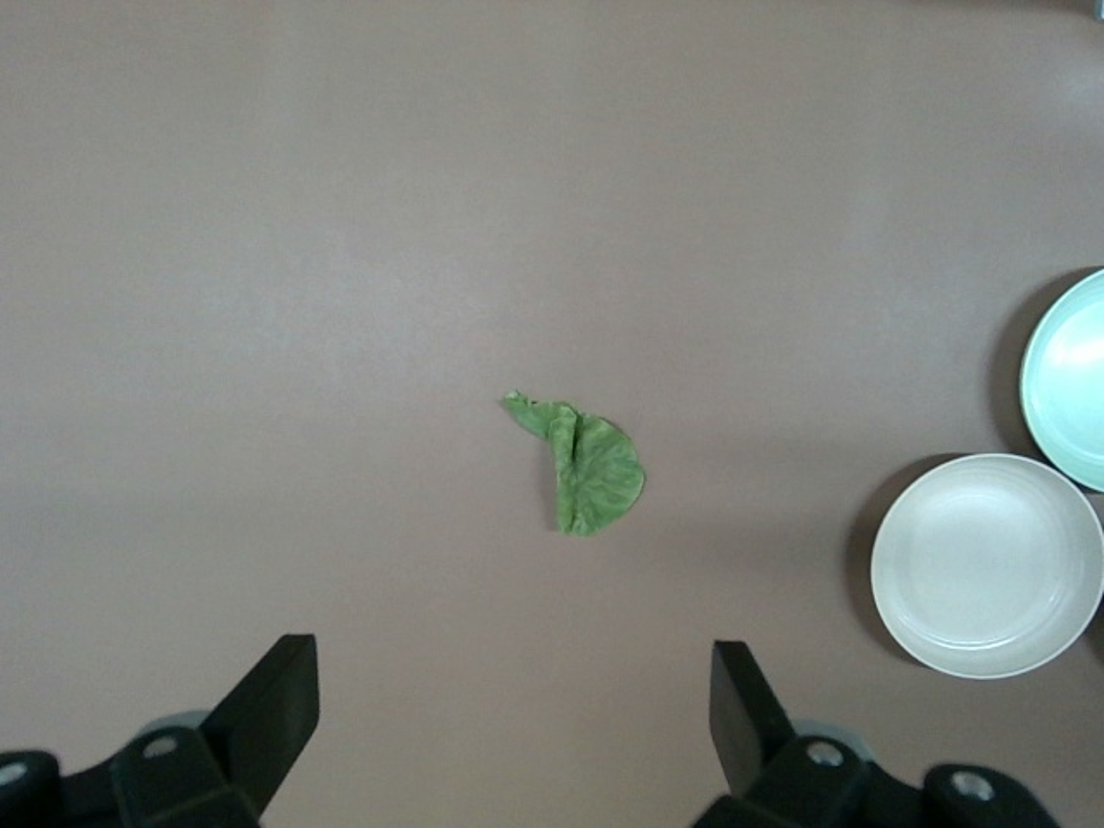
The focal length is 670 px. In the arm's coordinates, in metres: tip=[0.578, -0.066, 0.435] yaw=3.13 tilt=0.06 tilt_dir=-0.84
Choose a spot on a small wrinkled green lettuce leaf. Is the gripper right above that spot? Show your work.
Small wrinkled green lettuce leaf: at (599, 475)
Spot straight below the gripper: (566, 470)
Error right in the picture ≈ 0.029 m
Error up in the picture ≈ -0.005 m
Picture right, in the arm's axes = (cos(yaw), sin(yaw)) = (cos(3.13), sin(3.13)) = (-1.000, 0.012)
Picture up, in the arm's axes = (-sin(yaw), cos(yaw)) = (-0.012, -1.000)
Move = error right · picture right + error up · picture up = 0.029 · (-1.000, 0.012) + (-0.005) · (-0.012, -1.000) = (-0.029, 0.005) m
Goal = tip + move = (0.578, -0.066) + (-0.029, 0.005) = (0.549, -0.061) m
Distance to move = √((-0.029)² + 0.005²) = 0.029 m
Lined up (within 0.02 m)? 0.029 ≥ 0.02, so no
